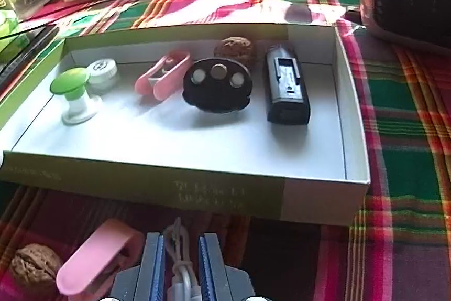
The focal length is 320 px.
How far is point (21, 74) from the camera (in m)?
0.33
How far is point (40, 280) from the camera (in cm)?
13.9
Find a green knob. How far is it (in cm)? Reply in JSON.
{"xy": [70, 83], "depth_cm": 22.3}
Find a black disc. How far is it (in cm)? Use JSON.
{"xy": [218, 83], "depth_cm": 21.0}
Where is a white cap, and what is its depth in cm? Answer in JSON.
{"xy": [102, 70], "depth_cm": 25.0}
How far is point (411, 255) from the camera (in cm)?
12.6
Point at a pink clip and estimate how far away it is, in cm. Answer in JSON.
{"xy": [162, 75], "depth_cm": 23.8}
